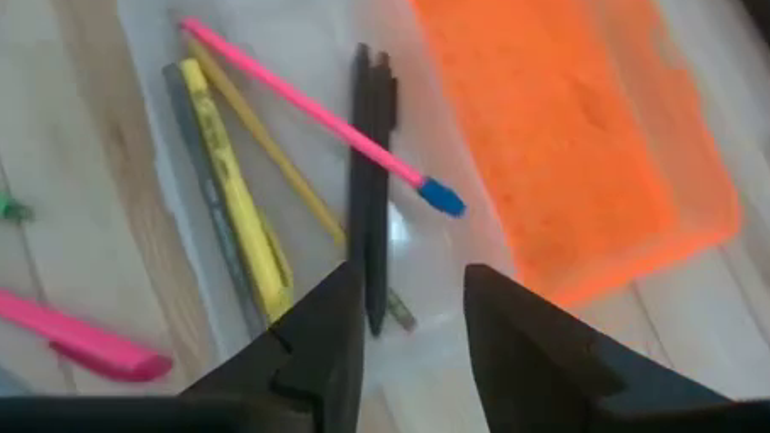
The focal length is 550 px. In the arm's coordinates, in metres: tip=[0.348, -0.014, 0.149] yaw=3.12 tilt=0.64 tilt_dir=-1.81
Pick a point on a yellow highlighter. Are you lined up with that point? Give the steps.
Yellow highlighter: at (265, 260)
Spot straight below the gripper: (330, 315)
Error right in the picture ≈ -0.032 m
Error up in the picture ≈ 0.024 m
Picture right, in the arm's axes = (cos(yaw), sin(yaw)) = (cos(3.12), sin(3.12)) = (-1.000, 0.022)
Picture up, in the arm's axes = (-sin(yaw), cos(yaw)) = (-0.022, -1.000)
Move = error right * picture right + error up * picture up = -0.032 * (-1.000, 0.022) + 0.024 * (-0.022, -1.000) = (0.031, -0.025) m
Goal = tip + move = (0.348, -0.014) + (0.031, -0.025) = (0.379, -0.039) m
Distance to move = sqrt(0.031^2 + (-0.025)^2) = 0.040 m
Lined up (within 0.02 m)? 0.040 >= 0.02, so no
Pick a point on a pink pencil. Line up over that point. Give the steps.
Pink pencil: at (438, 194)
Spot straight below the gripper: (330, 315)
Error right in the picture ≈ 0.046 m
Error up in the picture ≈ 0.055 m
Picture right, in the arm's axes = (cos(yaw), sin(yaw)) = (cos(3.12), sin(3.12)) = (-1.000, 0.022)
Picture up, in the arm's axes = (-sin(yaw), cos(yaw)) = (-0.022, -1.000)
Move = error right * picture right + error up * picture up = 0.046 * (-1.000, 0.022) + 0.055 * (-0.022, -1.000) = (-0.047, -0.054) m
Goal = tip + move = (0.348, -0.014) + (-0.047, -0.054) = (0.301, -0.068) m
Distance to move = sqrt((-0.047)^2 + (-0.054)^2) = 0.072 m
Lined up before the move (within 0.02 m)? 0.072 >= 0.02, so no
